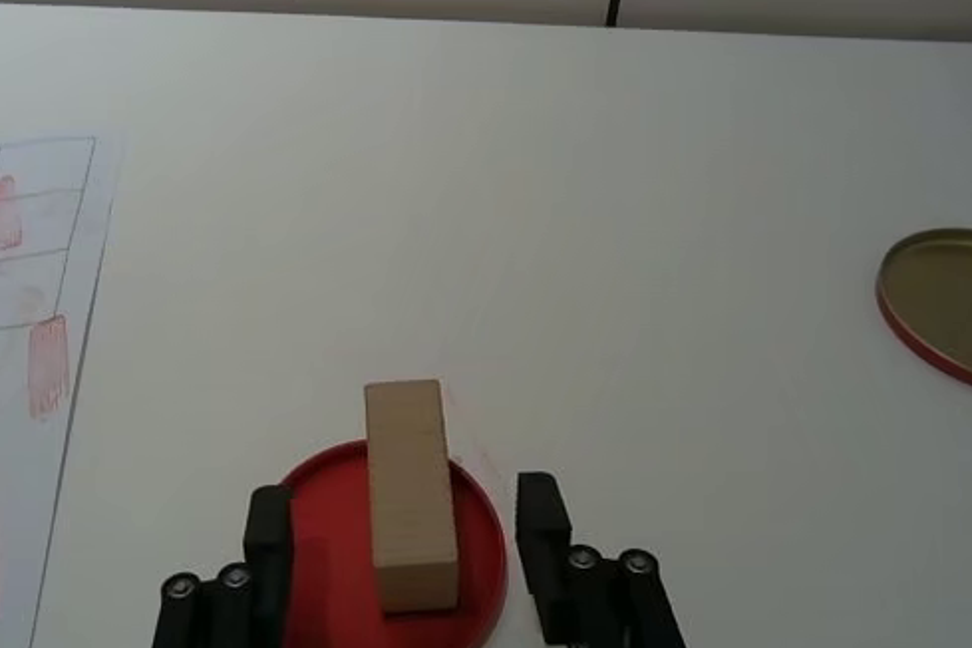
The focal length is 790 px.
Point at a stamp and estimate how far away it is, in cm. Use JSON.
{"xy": [406, 493], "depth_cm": 17.0}
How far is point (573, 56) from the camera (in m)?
0.329
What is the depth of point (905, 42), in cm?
32.4
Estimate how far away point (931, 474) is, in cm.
21.5
